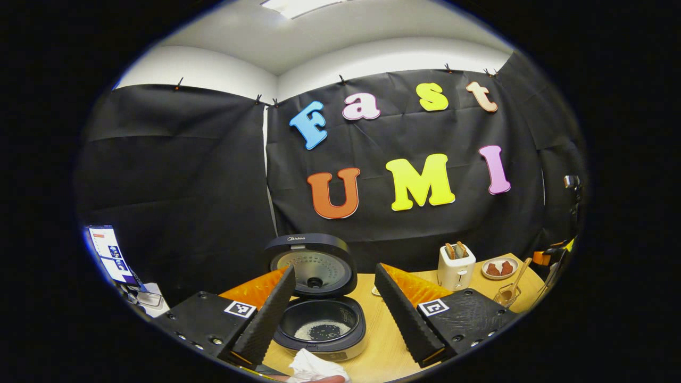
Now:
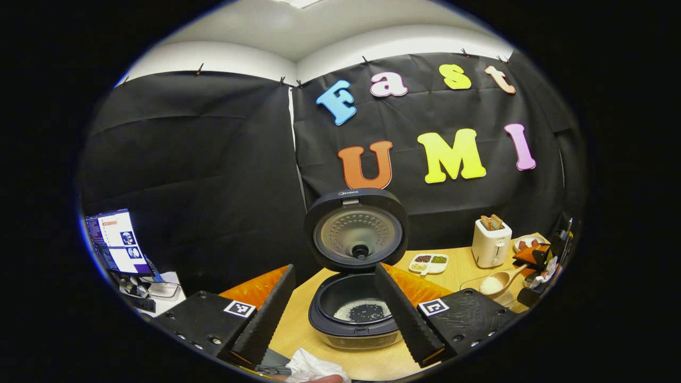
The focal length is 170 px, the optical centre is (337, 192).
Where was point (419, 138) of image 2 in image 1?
[387, 165]
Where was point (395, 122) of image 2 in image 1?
[364, 147]
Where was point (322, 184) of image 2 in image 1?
[291, 209]
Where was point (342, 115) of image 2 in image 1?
[313, 139]
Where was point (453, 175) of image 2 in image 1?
[420, 202]
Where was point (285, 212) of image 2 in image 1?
[256, 234]
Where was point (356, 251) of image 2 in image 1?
[311, 283]
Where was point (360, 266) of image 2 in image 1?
[317, 294]
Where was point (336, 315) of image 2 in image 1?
[296, 334]
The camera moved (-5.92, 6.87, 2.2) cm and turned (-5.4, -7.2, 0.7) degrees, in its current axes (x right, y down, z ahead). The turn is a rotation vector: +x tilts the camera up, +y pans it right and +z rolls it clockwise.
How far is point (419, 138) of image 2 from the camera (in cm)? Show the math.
Match in image 1: (387, 165)
Lens distortion: too large to triangulate
Depth by eye ≈ 73.4 cm
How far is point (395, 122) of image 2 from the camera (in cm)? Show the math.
Match in image 1: (364, 147)
Lens distortion: too large to triangulate
Depth by eye ≈ 79.1 cm
